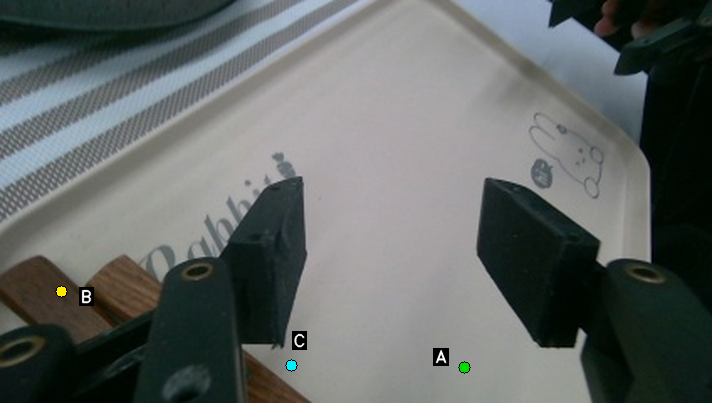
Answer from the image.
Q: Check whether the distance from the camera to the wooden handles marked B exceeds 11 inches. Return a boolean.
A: False
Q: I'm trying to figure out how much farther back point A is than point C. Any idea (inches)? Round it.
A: 1
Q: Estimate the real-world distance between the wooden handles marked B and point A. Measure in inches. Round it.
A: 6
